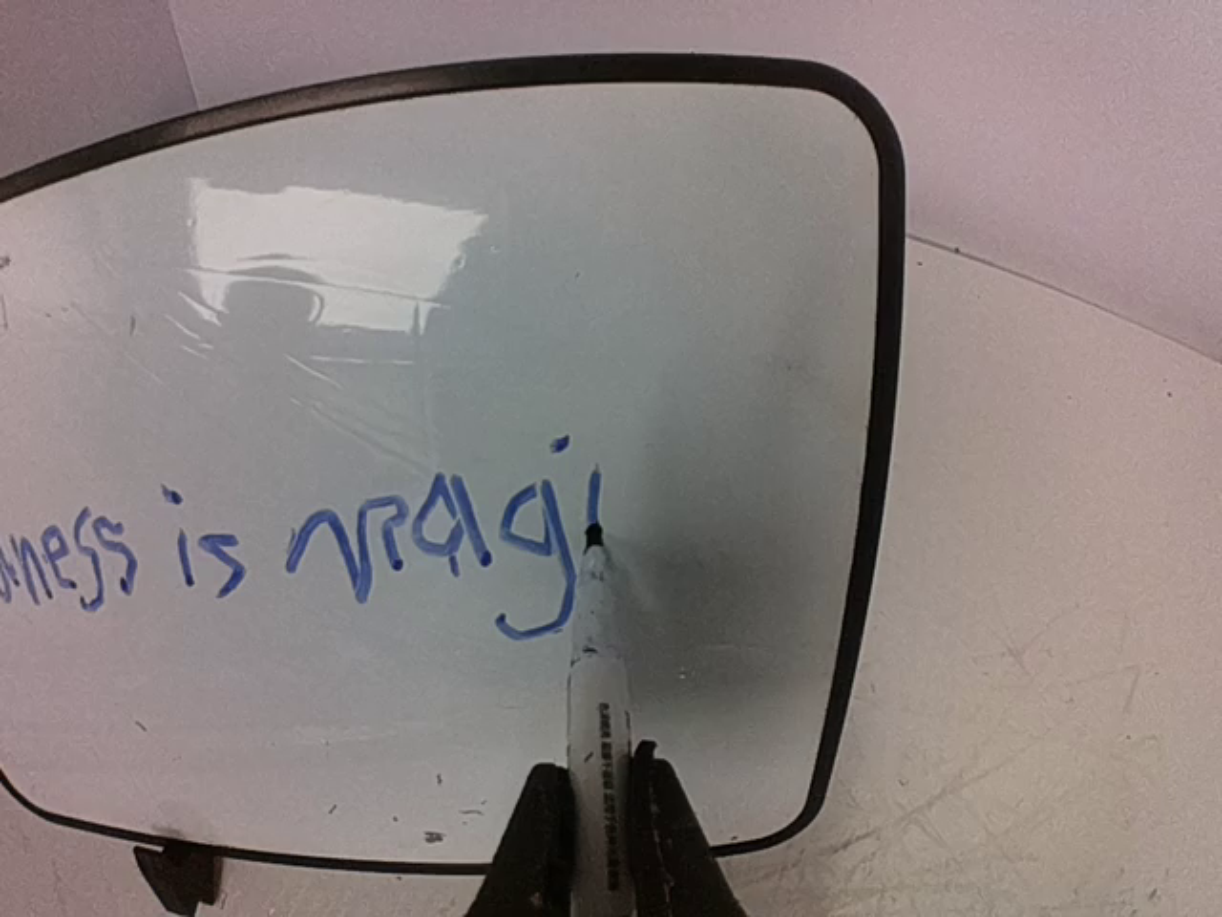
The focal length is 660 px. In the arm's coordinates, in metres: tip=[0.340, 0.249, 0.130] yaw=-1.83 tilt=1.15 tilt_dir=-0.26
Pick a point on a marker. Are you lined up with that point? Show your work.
Marker: at (600, 717)
Spot straight below the gripper: (611, 791)
Gap right in the image: about -0.002 m
Gap up in the image: about 0.010 m
Image right, in the arm's axes = (cos(yaw), sin(yaw)) = (cos(-1.83), sin(-1.83)) = (-0.256, -0.967)
Image up, in the arm's axes = (-sin(yaw), cos(yaw)) = (0.967, -0.256)
Move = gap right * image right + gap up * image up = -0.002 * (-0.256, -0.967) + 0.010 * (0.967, -0.256) = (0.010, -0.001) m
Goal = tip + move = (0.340, 0.249) + (0.010, -0.001) = (0.350, 0.248) m
Length of the move = sqrt(0.010^2 + (-0.001)^2) = 0.010 m
Lined up (within 0.02 m)? 0.010 < 0.02, so yes
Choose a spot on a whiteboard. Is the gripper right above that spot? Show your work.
Whiteboard: at (337, 363)
Spot straight below the gripper: (611, 791)
Gap right in the image: about -0.050 m
Gap up in the image: about 0.066 m
Image right, in the arm's axes = (cos(yaw), sin(yaw)) = (cos(-1.83), sin(-1.83)) = (-0.256, -0.967)
Image up, in the arm's axes = (-sin(yaw), cos(yaw)) = (0.967, -0.256)
Move = gap right * image right + gap up * image up = -0.050 * (-0.256, -0.967) + 0.066 * (0.967, -0.256) = (0.077, 0.031) m
Goal = tip + move = (0.340, 0.249) + (0.077, 0.031) = (0.417, 0.280) m
Length of the move = sqrt(0.077^2 + 0.031^2) = 0.083 m
Lined up (within 0.02 m)? 0.083 >= 0.02, so no
